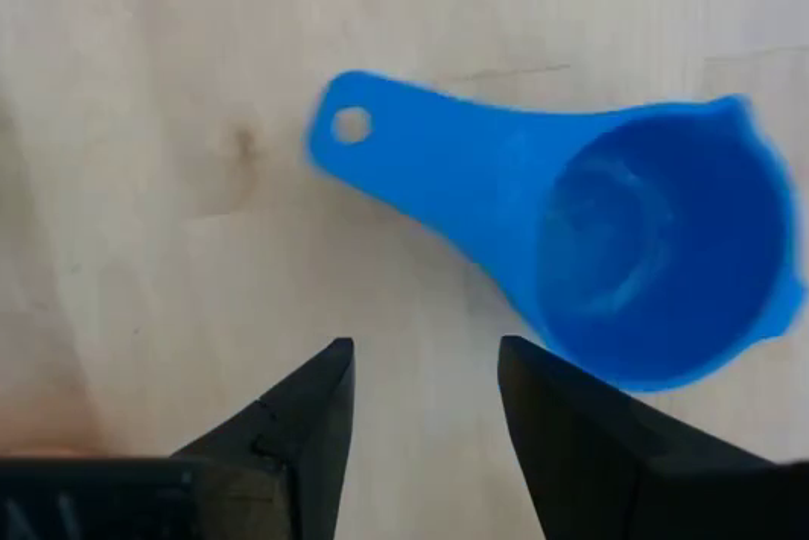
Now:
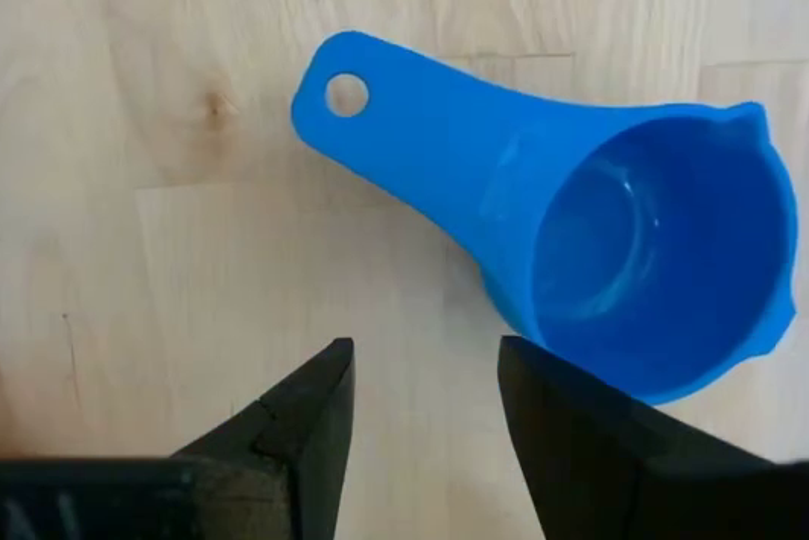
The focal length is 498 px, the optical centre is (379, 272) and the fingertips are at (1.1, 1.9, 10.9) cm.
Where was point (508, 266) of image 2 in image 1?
[509, 268]
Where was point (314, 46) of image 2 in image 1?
[324, 85]
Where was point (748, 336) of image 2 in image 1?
[755, 322]
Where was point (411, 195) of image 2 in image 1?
[412, 208]
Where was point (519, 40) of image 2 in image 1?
[517, 58]
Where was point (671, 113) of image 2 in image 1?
[651, 112]
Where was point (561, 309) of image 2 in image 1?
[572, 306]
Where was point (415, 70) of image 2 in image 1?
[410, 99]
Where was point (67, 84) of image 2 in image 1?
[128, 135]
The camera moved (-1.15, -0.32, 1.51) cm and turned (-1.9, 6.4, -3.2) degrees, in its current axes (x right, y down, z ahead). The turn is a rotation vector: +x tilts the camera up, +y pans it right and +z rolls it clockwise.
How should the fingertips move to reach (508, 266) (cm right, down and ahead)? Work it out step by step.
Same point in image 1: (509, 268)
Lens distortion: small
Corrected for the turn = (509, 268) rotated by (1.9, -6.4, 3.2) degrees = (452, 257)
Shift in x = 452 - 508 = -56 px
Pixels from centre = 452 - 379 = 73 px
Depth = (focal length × move right - pixels from centre × move ahead) / shift = (498 × (-1.15) - 73 × 1.51) / (-56) = (-572.7 - 110.23) / (-56) = -682.93 / (-56) = 12.2 cm
Right of the camera = (x - centre x) × depth / focal length = (508 - 379) × 12.2 / 498 = 3.2 cm
Down from the camera = (y - centre y) × depth / focal length = (266 - 272) × 12.2 / 498 = -0.1 cm
From the fingertips = (right, down, depth) - fingertips = (3.2, -0.1, 12.2) - (1.1, 1.9, 10.9) = (2.1, -2.0, 1.3) cm
Between the fingers? no
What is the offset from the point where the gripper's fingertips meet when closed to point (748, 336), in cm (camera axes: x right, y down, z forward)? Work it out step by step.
Same point in image 1: (755, 322)
Lens distortion: small
Corrected for the turn = (755, 322) rotated by (1.9, -6.4, 3.2) degrees = (671, 320)
Shift in x = 671 - 748 = -77 px
Pixels from centre = 671 - 379 = 292 px
Depth = (focal length × move right - pixels from centre × move ahead) / shift = (498 × (-1.15) - 292 × 1.51) / (-77) = (-572.7 - 440.92) / (-77) = -1013.62 / (-77) = 13.2 cm
Right of the camera ≈ 10.0 cm
Down from the camera ≈ 1.7 cm
From the fingertips = (right, down, depth) - fingertips = (10.0, 1.7, 13.2) - (1.1, 1.9, 10.9) = (8.9, -0.2, 2.3) cm
Between the fingers? no
